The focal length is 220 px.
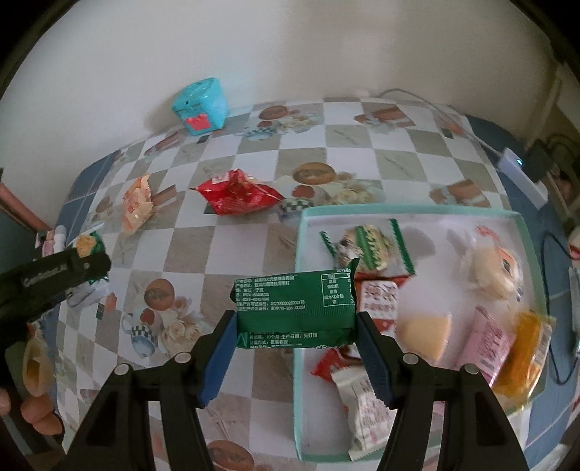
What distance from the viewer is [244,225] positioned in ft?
0.827

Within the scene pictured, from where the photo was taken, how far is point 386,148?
27.1cm

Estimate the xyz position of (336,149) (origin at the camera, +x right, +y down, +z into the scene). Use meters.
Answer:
(0.059, -0.147, 0.281)

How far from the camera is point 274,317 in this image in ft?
0.377

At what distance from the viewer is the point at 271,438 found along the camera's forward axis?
0.520 ft

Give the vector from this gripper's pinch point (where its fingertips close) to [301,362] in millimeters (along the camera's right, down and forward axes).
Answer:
(5, 50, 38)

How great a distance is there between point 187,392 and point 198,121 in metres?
0.406

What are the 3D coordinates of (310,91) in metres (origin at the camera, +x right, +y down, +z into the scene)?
(0.030, -0.307, 0.335)

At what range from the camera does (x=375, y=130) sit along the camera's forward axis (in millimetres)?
289

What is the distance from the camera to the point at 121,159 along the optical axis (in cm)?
39.0

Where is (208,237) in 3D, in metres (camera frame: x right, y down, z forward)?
(-0.102, -0.021, 0.253)

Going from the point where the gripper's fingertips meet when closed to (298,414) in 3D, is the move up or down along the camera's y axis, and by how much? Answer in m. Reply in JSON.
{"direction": "down", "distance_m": 0.093}

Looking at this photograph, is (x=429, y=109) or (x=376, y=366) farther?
(x=429, y=109)

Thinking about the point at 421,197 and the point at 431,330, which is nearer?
the point at 431,330

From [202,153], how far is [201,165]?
31 mm

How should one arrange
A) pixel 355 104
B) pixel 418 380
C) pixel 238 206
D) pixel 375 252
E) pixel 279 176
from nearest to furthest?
pixel 418 380 → pixel 375 252 → pixel 238 206 → pixel 279 176 → pixel 355 104

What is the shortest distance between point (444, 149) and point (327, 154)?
0.631ft

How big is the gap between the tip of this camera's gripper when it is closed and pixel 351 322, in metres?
0.035

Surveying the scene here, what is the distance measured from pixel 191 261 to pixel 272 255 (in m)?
0.100

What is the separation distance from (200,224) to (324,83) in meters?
0.331

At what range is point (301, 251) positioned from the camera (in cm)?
20.2

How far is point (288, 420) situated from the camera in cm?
16.5

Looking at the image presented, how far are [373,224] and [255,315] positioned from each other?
15.7 cm

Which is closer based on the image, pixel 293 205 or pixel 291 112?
pixel 293 205

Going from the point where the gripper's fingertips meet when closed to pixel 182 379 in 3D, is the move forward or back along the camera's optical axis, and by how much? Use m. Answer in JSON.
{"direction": "back", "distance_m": 0.069}

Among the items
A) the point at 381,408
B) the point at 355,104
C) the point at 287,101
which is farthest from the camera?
the point at 287,101

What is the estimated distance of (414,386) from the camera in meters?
0.055
